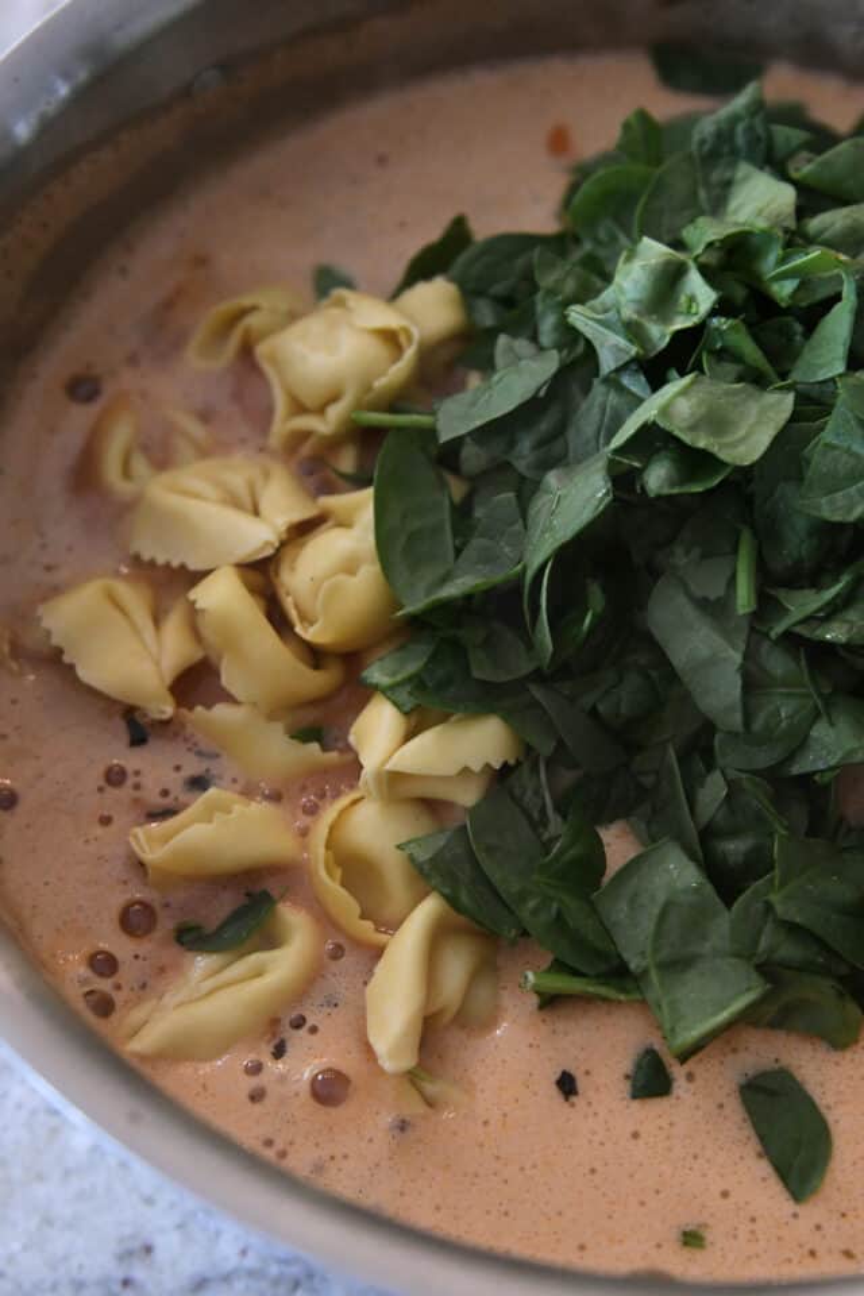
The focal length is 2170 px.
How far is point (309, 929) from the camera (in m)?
0.364
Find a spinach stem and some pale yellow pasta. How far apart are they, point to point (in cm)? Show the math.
Spinach stem: pixel (745, 573), depth ≈ 35.2 cm
Pale yellow pasta: pixel (230, 992), depth ≈ 35.5 cm
Gap in the image plane ≈ 10.9 cm
Depth gap = 35.5 − 35.2 = 0.3 cm
Total distance = √(gap in the image plane² + depth gap²) = √(10.9² + 0.3²) = 10.9 cm
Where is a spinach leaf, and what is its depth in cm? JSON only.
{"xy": [679, 947], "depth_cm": 34.7}
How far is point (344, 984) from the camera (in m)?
0.362
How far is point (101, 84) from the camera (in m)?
0.400
